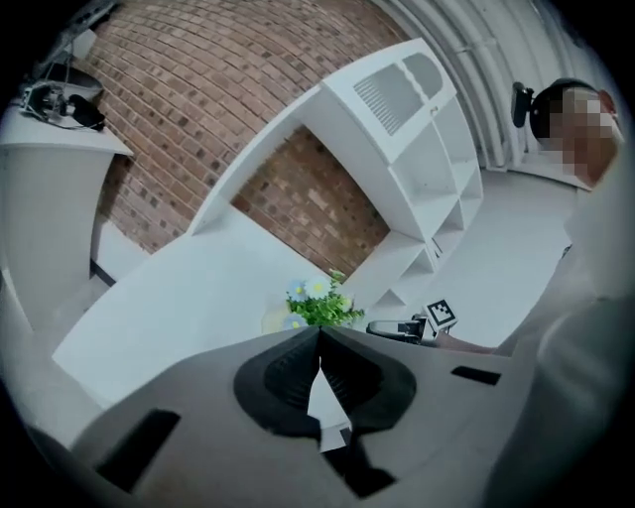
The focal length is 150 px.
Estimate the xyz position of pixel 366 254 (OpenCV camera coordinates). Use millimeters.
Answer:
(297, 8, 917)

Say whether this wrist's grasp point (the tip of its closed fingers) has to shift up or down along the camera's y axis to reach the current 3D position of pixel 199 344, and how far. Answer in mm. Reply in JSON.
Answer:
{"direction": "down", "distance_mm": 71}

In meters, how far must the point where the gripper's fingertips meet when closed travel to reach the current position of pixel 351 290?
0.699

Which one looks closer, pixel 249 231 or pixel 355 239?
pixel 249 231

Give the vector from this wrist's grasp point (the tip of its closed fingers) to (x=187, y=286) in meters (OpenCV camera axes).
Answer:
(-0.237, 0.004, 0.098)

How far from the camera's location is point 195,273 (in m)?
0.247

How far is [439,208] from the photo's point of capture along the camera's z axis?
61.6 cm

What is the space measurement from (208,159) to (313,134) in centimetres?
46.1

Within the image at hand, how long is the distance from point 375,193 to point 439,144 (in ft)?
1.182

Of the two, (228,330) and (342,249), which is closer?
(228,330)

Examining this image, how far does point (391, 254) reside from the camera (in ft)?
2.345

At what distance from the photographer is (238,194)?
57.5 cm

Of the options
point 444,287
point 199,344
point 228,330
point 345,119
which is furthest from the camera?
point 444,287

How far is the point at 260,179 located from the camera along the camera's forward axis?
22.82 inches

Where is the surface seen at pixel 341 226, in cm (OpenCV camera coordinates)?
(12.0, -14.2, 78.8)

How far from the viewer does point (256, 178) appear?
0.573 metres

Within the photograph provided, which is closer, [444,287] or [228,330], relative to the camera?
[228,330]

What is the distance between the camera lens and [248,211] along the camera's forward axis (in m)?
0.615

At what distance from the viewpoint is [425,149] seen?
520 mm

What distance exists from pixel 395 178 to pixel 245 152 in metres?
0.436

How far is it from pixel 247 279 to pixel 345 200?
1.948 feet

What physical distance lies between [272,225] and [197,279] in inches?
18.46

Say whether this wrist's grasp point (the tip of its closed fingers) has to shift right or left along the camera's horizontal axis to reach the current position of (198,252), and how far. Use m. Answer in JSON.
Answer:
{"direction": "left", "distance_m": 0.291}

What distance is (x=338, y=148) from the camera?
1.636 ft

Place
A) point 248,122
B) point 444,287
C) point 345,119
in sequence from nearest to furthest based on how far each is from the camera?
point 345,119, point 248,122, point 444,287

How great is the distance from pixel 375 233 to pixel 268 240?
619mm

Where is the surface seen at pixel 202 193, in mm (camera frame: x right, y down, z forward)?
(-502, -257, 528)
